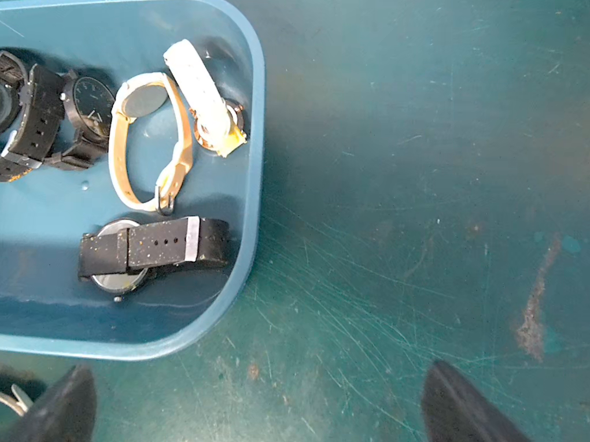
In the wrist camera image, what side-to-side and up-down translation aligns the tool tip with the blue-grey storage box at (257, 112)? -> 0.003m to the right, 0.033m up
What forward distance along the gripper's pointing direction separates the fingertips from the blue-grey storage box at (257, 112)? -> 0.109m
